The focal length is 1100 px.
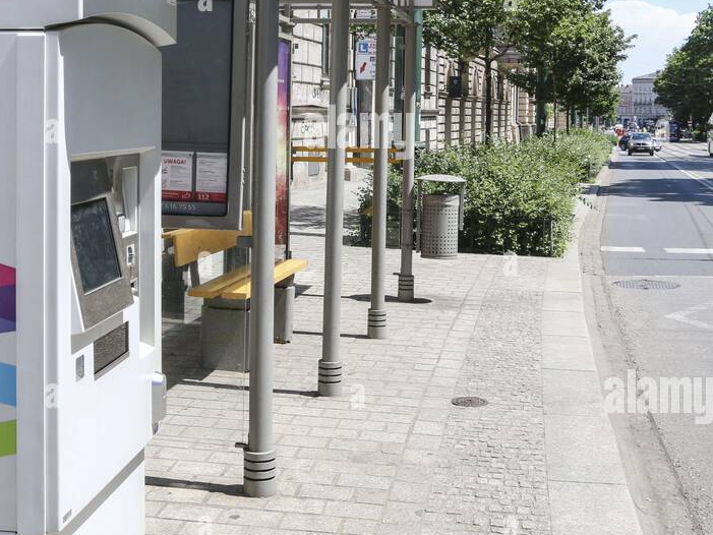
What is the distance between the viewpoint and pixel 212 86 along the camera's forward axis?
5.79 m

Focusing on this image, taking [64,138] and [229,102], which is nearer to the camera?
[64,138]

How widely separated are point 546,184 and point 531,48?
258 inches

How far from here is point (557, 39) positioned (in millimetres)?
22420

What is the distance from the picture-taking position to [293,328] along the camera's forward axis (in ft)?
31.2

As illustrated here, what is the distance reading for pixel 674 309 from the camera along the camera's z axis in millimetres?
11234

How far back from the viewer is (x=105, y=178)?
3.79 meters

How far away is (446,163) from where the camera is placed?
49.5ft

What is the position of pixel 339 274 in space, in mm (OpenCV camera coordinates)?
(-109, 39, 6947)

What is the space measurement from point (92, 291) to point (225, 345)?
4.29 m

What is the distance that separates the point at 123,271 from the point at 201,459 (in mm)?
2151

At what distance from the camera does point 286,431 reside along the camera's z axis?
6.25 m

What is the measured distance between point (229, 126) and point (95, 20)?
2353 millimetres

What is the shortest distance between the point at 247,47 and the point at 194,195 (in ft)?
2.79

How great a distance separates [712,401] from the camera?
24.5ft

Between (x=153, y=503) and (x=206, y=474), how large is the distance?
1.63 ft

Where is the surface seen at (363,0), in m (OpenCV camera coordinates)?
(0.06, -2.31, 9.37)

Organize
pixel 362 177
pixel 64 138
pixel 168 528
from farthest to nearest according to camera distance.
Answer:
pixel 362 177 > pixel 168 528 > pixel 64 138

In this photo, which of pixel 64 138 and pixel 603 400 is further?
pixel 603 400

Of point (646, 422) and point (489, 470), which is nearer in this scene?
point (489, 470)

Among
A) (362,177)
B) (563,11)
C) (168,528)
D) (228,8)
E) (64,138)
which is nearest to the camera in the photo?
(64,138)

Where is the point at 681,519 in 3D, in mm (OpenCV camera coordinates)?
(1554, 1196, 5351)

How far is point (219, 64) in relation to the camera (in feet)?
18.8
